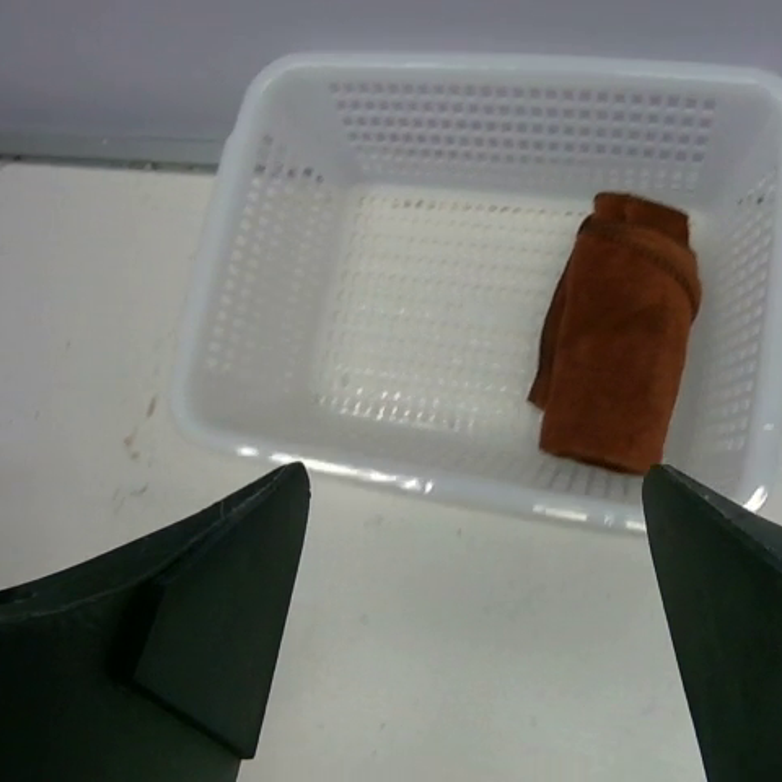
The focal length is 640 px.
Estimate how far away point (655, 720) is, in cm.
40.0
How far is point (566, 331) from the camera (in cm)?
40.0
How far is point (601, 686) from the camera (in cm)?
40.9
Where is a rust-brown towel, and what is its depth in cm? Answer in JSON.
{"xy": [624, 305], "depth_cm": 37.8}
